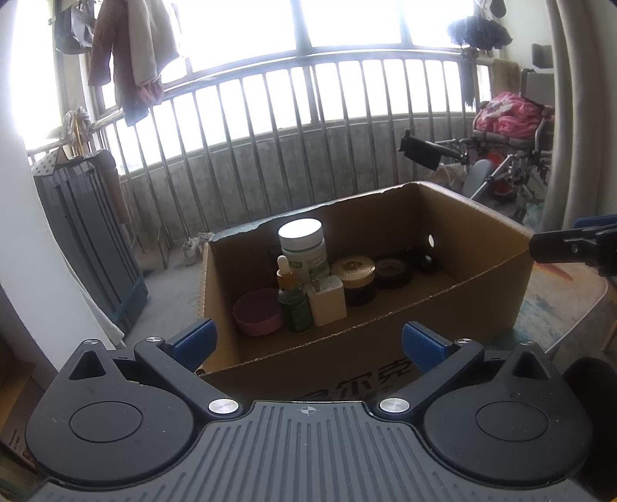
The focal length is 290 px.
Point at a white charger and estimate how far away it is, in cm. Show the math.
Position in the image: (328, 299)
Opposite edges: (320, 279), (334, 321)
Apparent size = √((334 − 320)² + (321 − 279)²) = 44 px
Real size ≈ 6.2 cm
Distance from the camera = focal length × real size / apparent size = 290 × 6.2 / 44 = 40.9 cm
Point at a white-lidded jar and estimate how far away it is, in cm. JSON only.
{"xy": [303, 247], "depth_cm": 37.0}
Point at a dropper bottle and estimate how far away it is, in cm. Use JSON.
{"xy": [293, 297], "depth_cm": 36.3}
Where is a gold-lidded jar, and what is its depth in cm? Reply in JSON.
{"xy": [355, 276], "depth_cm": 39.6}
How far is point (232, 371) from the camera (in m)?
0.206
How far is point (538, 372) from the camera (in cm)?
6.1
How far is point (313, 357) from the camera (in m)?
0.217
